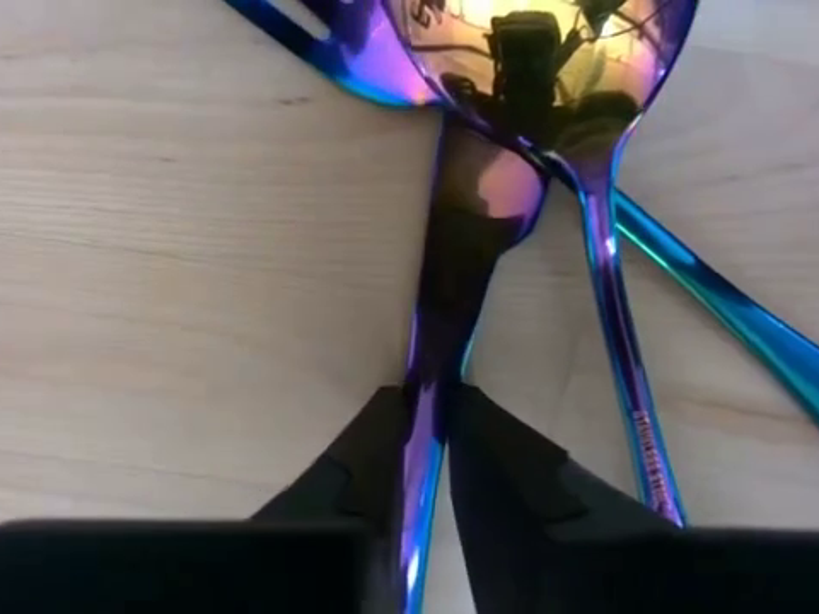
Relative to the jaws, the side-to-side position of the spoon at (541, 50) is 0.014 meters right.
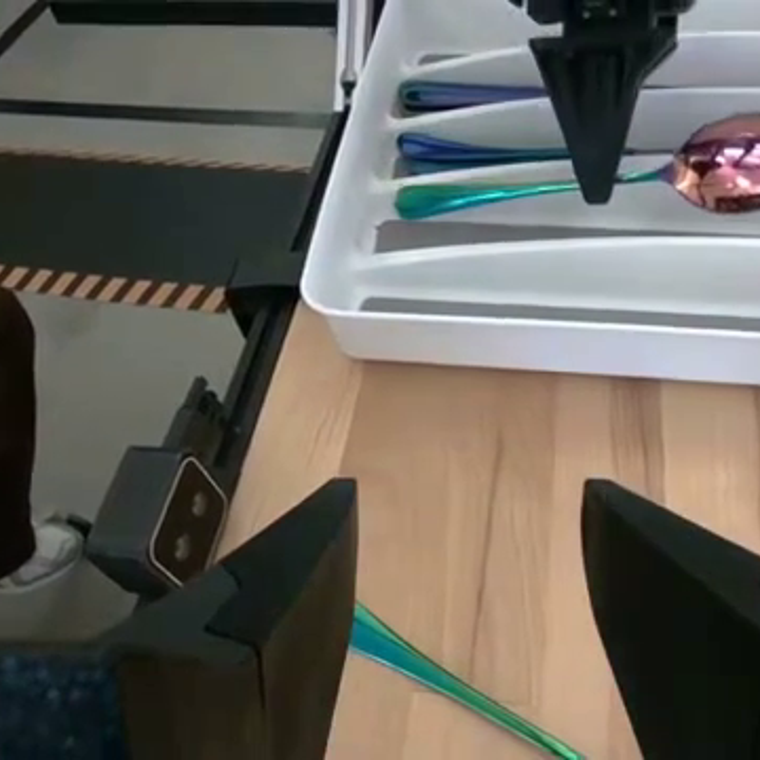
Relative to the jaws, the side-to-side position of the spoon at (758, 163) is 0.159 meters right.
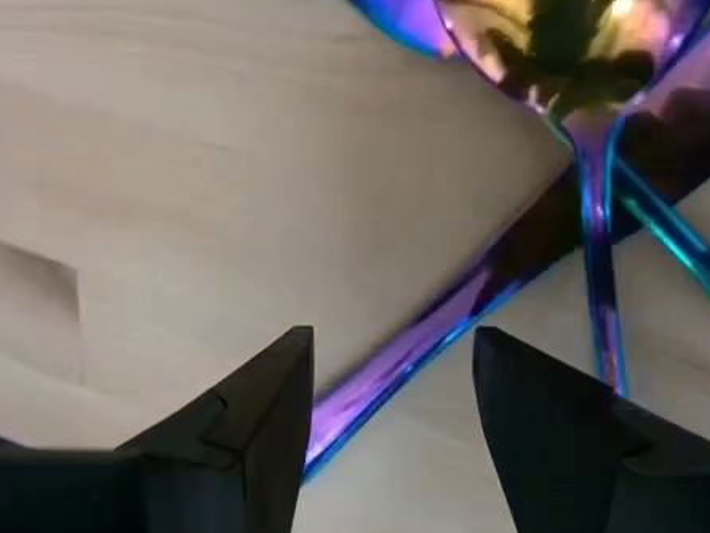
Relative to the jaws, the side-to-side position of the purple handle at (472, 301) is 0.018 meters right.
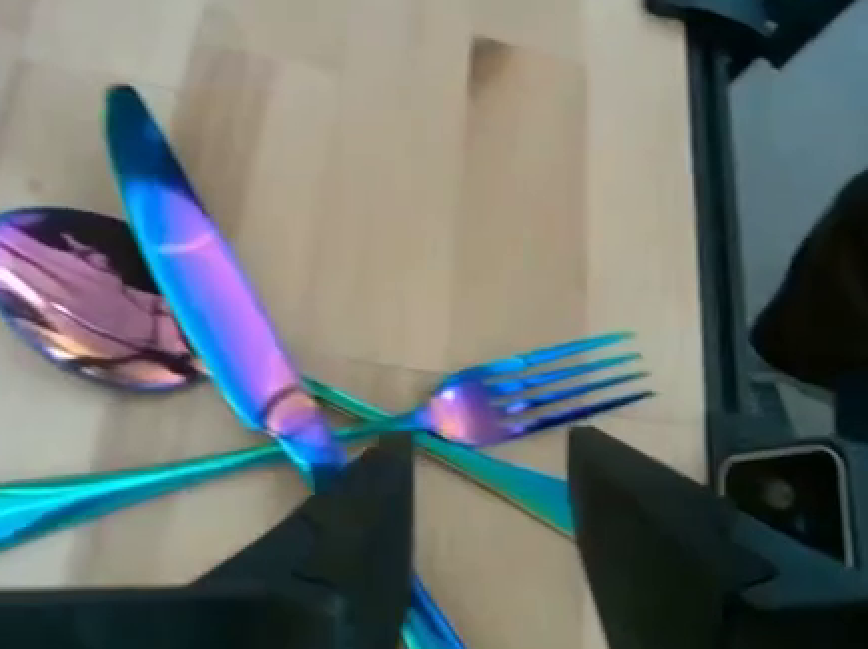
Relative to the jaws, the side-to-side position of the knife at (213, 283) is 0.070 meters left.
